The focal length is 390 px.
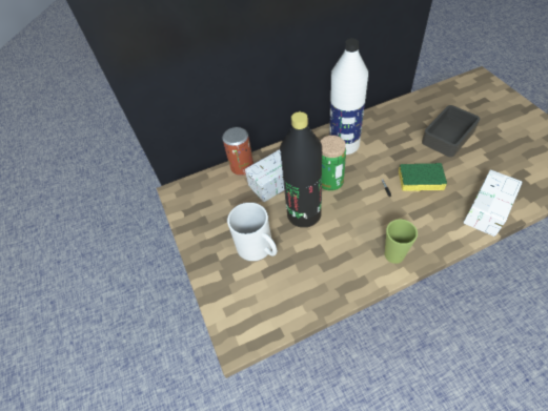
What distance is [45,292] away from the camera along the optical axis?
1748 mm

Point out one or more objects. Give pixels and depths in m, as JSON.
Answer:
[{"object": "box", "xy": [266, 177], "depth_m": 0.982}, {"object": "tray", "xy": [450, 130], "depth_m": 1.112}, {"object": "bottle", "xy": [348, 96], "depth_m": 0.940}, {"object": "cup", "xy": [402, 235], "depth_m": 0.861}]

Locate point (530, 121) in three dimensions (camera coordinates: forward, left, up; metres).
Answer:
(1.111, -0.757, 0.248)

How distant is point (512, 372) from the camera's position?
1.35 m

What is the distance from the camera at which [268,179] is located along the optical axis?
978 millimetres

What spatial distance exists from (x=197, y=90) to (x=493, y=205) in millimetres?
939

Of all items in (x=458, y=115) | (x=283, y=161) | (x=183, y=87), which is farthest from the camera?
(x=183, y=87)

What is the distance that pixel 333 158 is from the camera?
3.028 feet

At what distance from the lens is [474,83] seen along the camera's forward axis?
4.053ft

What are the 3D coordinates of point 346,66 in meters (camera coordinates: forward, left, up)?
(0.900, -0.169, 0.321)

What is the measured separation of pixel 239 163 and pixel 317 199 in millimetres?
263

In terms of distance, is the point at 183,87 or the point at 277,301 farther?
the point at 183,87

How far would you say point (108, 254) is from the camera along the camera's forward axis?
1838 mm

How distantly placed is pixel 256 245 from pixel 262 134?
0.77 m

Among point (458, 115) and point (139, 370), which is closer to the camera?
point (458, 115)

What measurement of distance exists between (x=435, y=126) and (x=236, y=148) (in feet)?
1.93

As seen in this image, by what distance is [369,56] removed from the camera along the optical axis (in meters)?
1.47

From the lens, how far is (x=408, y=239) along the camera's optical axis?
84.7 cm
